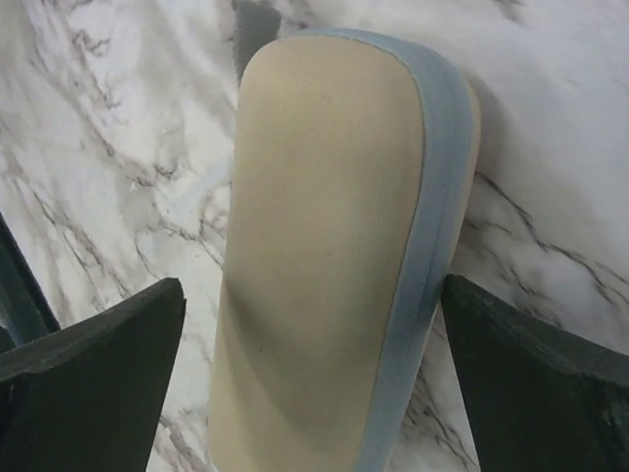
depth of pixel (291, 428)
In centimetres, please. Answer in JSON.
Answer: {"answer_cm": 14.8}
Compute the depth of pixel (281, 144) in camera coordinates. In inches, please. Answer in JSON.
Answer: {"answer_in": 4.9}
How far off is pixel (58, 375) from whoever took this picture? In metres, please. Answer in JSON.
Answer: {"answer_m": 0.084}
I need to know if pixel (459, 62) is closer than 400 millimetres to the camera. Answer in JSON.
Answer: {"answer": true}
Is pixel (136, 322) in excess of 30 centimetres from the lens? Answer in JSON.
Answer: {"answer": false}
